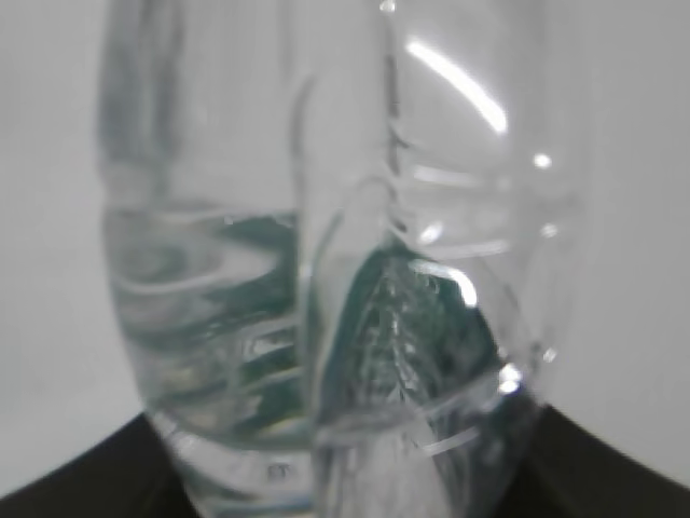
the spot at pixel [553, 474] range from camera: 3 inches
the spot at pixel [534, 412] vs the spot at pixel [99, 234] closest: the spot at pixel [534, 412]
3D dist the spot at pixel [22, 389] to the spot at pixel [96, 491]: 8 inches
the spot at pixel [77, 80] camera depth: 11 inches
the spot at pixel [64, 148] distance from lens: 11 inches
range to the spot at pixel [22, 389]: 9 inches
